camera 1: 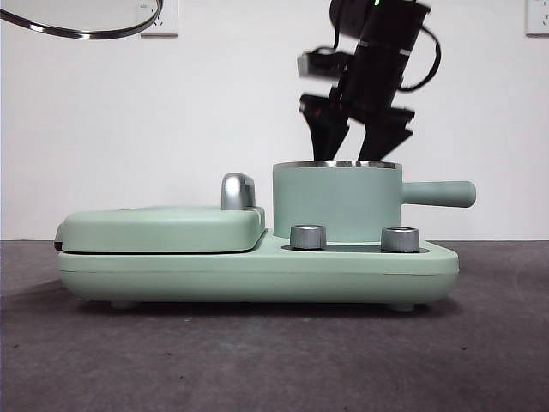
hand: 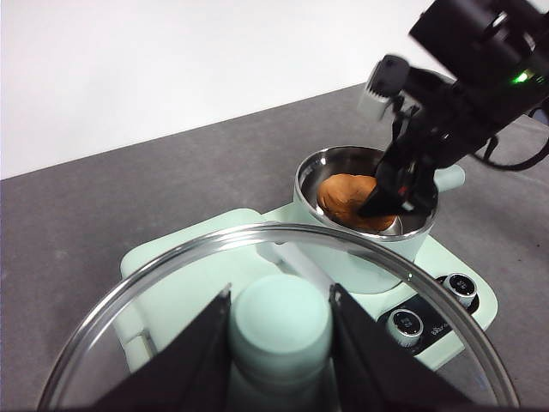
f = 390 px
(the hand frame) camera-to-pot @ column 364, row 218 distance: 42 cm
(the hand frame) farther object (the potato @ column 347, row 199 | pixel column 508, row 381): the potato @ column 347, row 199
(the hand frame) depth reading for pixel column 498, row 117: 31 cm
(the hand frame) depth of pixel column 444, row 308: 15 cm
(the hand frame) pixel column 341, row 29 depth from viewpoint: 82 cm
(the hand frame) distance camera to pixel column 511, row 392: 13 cm
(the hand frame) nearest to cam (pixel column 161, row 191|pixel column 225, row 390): pixel column 225, row 390
